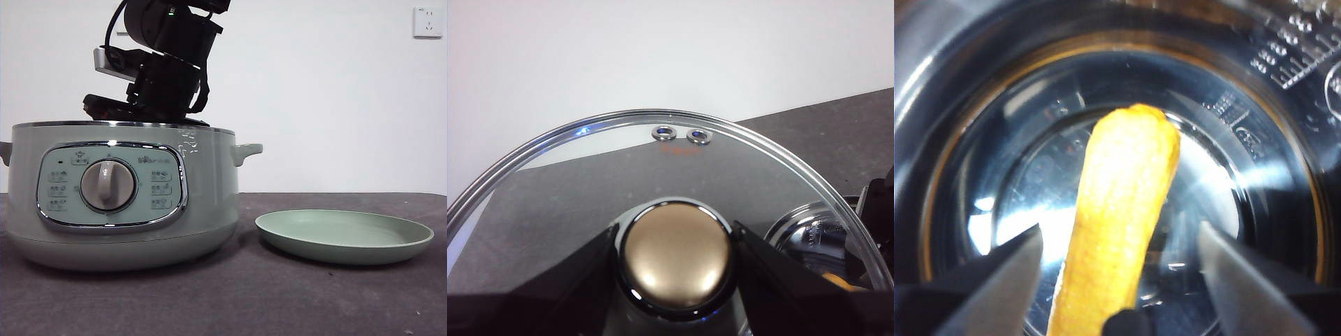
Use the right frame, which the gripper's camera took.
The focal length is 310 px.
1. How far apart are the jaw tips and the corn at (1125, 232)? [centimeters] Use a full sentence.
The corn at (1125, 232) lies roughly 1.6 cm from the fingertips.
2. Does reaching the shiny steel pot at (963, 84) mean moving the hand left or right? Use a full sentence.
In this image, the shiny steel pot at (963, 84) sits on the gripper's left.
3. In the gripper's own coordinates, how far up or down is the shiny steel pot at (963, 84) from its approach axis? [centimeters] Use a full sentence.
The gripper's vertical error to the shiny steel pot at (963, 84), expressed in its own frame, is 5.7 cm up.
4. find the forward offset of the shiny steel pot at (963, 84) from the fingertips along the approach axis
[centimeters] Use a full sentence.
The approach-axis offset between the TCP and the shiny steel pot at (963, 84) is 1.6 cm.
